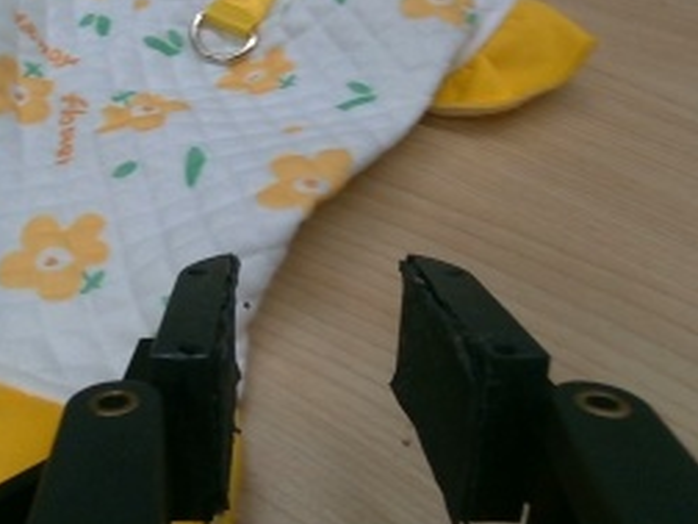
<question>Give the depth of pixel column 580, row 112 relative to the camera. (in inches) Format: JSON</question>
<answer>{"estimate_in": 8.8}</answer>
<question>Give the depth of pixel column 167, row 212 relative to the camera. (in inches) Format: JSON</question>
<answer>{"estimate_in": 6.7}</answer>
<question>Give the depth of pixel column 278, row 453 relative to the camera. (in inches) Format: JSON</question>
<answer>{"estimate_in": 5.4}</answer>
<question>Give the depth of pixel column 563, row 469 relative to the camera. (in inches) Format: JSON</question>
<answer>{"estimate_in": 2.6}</answer>
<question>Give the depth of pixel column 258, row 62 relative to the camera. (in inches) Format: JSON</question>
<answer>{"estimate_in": 8.7}</answer>
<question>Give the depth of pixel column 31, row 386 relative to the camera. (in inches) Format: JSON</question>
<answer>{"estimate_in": 5.5}</answer>
